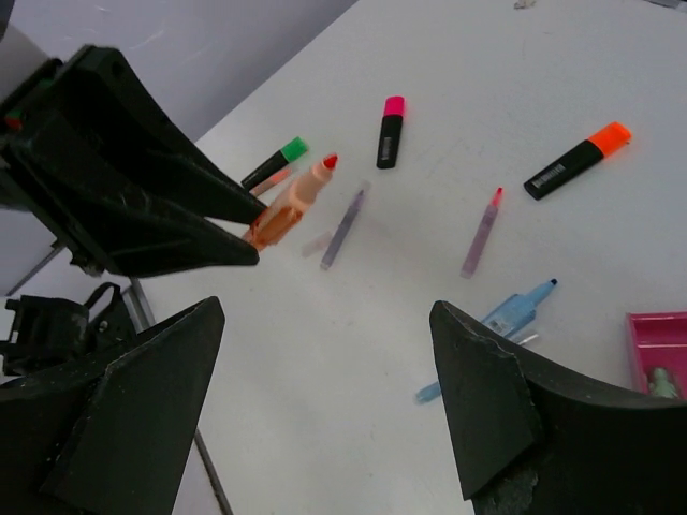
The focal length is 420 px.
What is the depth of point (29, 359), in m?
0.412
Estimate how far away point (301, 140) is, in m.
0.583
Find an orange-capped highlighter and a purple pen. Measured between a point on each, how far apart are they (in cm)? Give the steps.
Orange-capped highlighter: pixel (294, 201), depth ≈ 20.4 cm
Purple pen: pixel (470, 263), depth ≈ 41.7 cm
Difference in the image plane ≈ 15.3 cm
Depth difference = 41.7 - 20.4 = 21.3 cm
Total distance = √(difference in the image plane² + depth difference²) = √(15.3² + 21.3²) = 26.2 cm
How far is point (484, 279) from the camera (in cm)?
40.9
